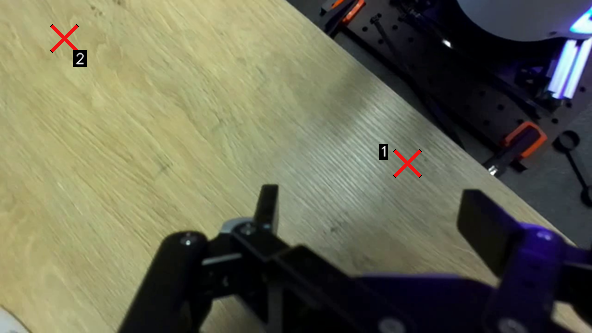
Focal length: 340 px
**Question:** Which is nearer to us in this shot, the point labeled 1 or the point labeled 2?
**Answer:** point labeled 1

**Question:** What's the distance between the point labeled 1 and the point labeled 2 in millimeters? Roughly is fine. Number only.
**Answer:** 366

